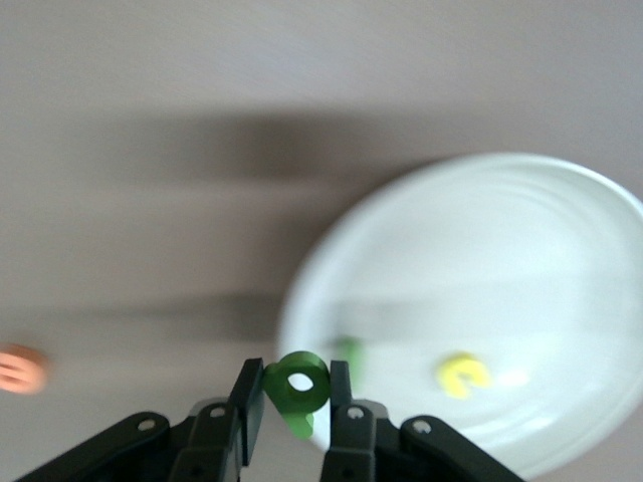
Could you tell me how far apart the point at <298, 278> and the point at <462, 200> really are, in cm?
9.1 centimetres
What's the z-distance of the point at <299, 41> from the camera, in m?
0.167 metres
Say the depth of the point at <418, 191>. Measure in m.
0.178 metres
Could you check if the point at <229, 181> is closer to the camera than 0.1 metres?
No
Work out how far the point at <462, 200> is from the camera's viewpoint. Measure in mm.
190 millimetres
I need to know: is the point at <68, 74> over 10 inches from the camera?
No
